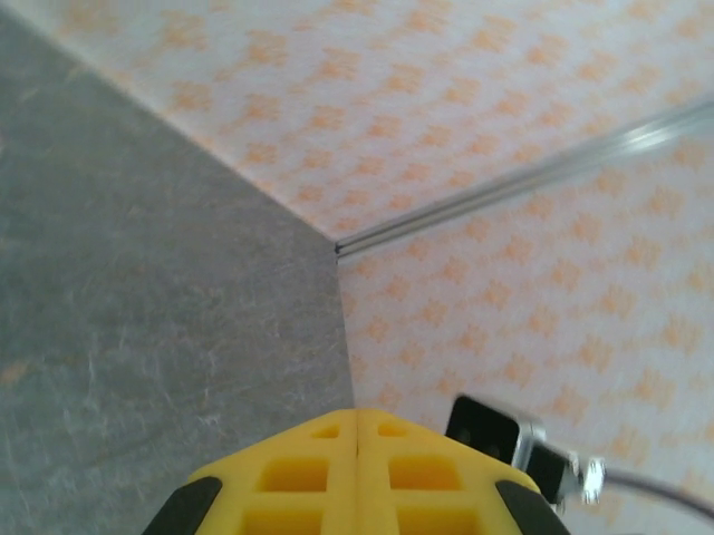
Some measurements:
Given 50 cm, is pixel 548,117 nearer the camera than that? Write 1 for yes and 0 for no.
0
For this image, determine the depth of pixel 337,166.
75.6 cm.
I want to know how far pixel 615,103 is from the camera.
70.1 cm.
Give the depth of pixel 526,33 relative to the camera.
56.4 cm.
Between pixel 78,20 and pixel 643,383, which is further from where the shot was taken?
Pixel 643,383.
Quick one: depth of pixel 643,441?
64.7 cm.
